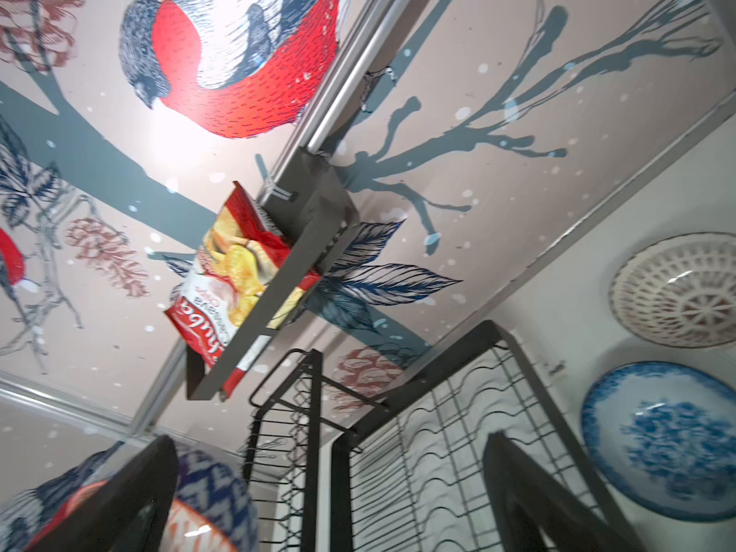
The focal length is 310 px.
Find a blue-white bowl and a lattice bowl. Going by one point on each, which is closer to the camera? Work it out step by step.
Blue-white bowl: pixel (674, 439), depth ≈ 28.8 cm
Lattice bowl: pixel (693, 291), depth ≈ 31.8 cm
Depths: 28.8 < 31.8
Closer to the camera: blue-white bowl
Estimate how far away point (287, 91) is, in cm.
42.1
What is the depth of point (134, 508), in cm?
7.6
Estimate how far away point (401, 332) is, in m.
0.644
